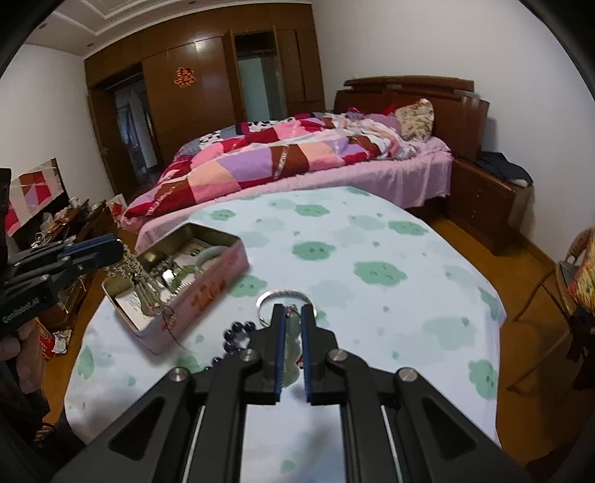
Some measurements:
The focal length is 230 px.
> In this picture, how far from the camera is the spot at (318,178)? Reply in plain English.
The distance between the camera and the spot at (318,178) comes out to 1.03 metres.
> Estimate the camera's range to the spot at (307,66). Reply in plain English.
In camera coordinates, the spot at (307,66) has a depth of 2.61 metres.
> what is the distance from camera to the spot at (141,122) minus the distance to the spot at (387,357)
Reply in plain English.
Depth-wise, the spot at (141,122) exceeds the spot at (387,357) by 3.22 metres.
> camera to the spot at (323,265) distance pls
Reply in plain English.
Along the camera's viewing axis, the spot at (323,265) is 0.32 metres out.
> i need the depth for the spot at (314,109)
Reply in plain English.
The depth of the spot at (314,109) is 3.07 metres.
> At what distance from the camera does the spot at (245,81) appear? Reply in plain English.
Relative to the camera, the spot at (245,81) sits at a depth of 3.06 metres.
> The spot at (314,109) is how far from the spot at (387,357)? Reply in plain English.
From the spot at (387,357) to the spot at (314,109) it is 3.75 metres.
